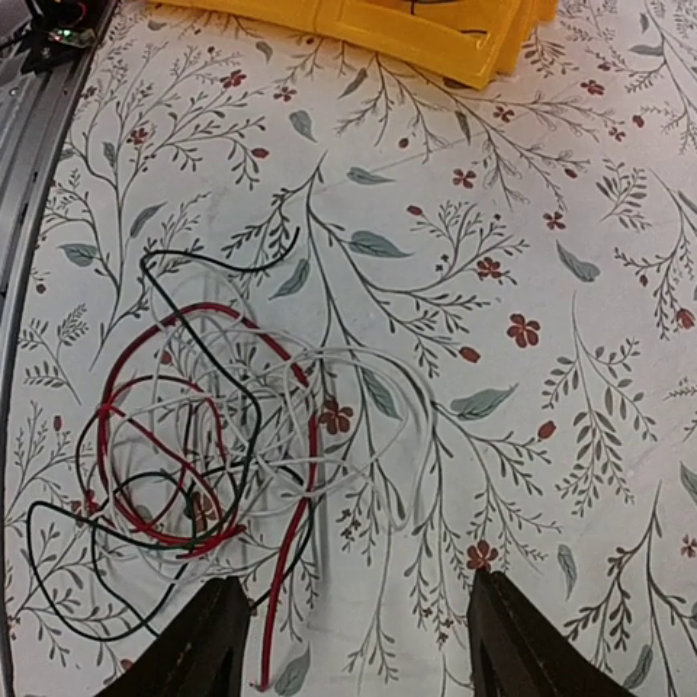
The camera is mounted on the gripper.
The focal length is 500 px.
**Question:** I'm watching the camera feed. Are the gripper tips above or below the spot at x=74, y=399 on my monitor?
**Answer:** Below

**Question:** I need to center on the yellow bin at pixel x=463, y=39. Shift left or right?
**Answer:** Right

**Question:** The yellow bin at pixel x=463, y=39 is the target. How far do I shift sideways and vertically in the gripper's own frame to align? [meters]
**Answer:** Right by 0.066 m / up by 0.142 m

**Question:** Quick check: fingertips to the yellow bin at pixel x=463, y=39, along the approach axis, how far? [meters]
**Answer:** 0.228 m

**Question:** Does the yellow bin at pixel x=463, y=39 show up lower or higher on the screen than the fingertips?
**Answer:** Higher

